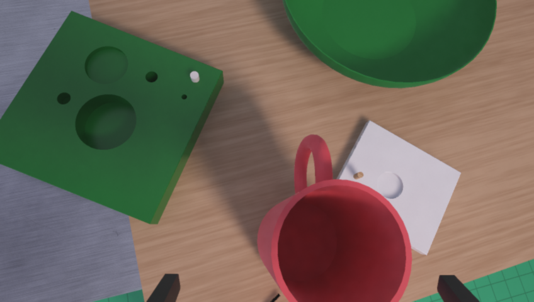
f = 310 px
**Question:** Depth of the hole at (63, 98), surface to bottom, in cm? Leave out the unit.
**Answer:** 0.9

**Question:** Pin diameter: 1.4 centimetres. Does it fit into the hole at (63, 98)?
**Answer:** no

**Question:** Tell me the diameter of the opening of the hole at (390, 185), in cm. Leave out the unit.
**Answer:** 2.3

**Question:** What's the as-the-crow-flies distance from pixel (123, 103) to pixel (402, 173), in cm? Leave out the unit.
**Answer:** 24.7

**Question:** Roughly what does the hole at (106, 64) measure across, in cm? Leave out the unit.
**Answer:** 3.4

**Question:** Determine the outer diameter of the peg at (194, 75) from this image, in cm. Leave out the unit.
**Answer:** 0.7

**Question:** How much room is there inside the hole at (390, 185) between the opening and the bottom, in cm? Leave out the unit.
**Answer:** 0.4

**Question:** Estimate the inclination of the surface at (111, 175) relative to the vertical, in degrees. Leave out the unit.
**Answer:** 90

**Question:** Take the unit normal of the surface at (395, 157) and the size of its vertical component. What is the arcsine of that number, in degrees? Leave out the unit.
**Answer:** 90

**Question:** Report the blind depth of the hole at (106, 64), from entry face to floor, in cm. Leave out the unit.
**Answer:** 0.4

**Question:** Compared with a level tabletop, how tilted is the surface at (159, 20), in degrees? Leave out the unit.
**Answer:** 0

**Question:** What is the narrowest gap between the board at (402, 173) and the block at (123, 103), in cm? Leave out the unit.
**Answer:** 12.3

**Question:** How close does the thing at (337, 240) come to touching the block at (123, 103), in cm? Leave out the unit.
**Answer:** 7.8

